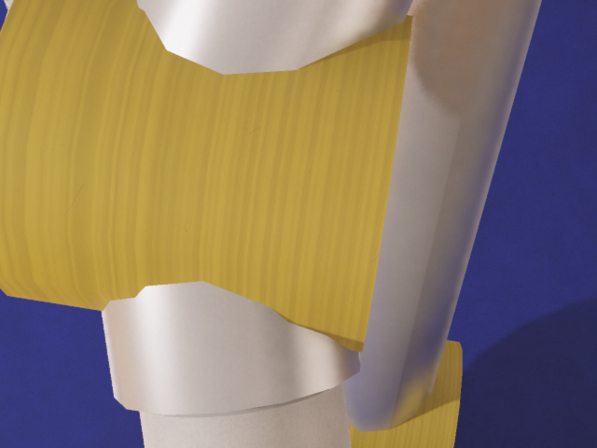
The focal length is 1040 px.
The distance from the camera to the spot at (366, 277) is 277 millimetres.
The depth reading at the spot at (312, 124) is 273 millimetres.
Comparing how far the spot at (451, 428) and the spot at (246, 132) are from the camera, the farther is the spot at (451, 428).
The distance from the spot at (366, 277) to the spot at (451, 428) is 402 millimetres.
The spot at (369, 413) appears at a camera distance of 641 millimetres.
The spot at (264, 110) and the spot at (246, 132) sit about 7 millimetres from each other.
